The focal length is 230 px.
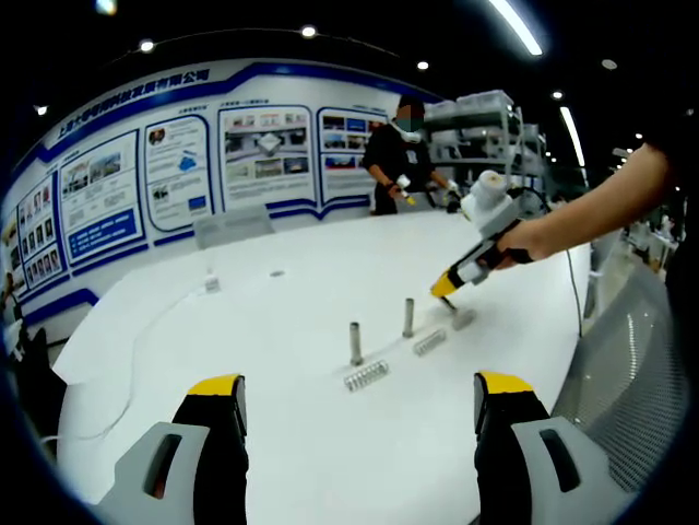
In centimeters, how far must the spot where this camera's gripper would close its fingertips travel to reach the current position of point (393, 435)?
11.6

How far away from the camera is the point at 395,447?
0.519 feet

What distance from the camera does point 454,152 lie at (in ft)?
6.698

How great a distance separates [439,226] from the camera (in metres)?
1.048

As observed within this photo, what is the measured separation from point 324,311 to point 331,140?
7.593 feet

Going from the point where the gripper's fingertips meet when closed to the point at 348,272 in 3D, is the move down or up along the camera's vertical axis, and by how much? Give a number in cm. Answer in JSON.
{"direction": "up", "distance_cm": 4.7}

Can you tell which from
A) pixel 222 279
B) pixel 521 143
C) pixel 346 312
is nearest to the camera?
pixel 346 312

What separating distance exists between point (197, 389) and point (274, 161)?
2307 mm

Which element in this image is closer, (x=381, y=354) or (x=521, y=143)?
(x=381, y=354)

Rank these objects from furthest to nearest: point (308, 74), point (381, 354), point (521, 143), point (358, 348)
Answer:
point (521, 143) → point (308, 74) → point (381, 354) → point (358, 348)

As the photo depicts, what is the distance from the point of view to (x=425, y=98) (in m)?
2.632

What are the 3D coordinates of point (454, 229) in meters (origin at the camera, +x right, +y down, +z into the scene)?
(0.453, -0.178, 0.987)

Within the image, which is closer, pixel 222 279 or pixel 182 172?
pixel 222 279

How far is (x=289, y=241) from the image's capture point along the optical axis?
3.015ft

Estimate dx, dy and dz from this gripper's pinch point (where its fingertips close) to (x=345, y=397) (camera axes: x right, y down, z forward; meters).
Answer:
(-0.015, 0.080, 0.105)

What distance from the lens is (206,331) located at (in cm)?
33.1

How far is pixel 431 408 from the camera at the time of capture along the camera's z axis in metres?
0.196

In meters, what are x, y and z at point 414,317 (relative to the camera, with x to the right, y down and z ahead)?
(0.093, 0.080, 0.358)

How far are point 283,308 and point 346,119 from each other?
249.3 cm

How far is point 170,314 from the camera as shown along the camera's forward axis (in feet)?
1.241

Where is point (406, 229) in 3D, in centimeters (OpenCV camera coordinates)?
(22.6, -17.4, 101.0)

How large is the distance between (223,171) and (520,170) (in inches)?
129.91

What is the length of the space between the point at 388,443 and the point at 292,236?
0.929 metres

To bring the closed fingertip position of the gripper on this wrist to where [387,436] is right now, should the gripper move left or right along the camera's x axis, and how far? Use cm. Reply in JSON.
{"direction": "right", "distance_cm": 2.5}

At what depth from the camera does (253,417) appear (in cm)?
18.9

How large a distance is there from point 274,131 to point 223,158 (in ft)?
1.831
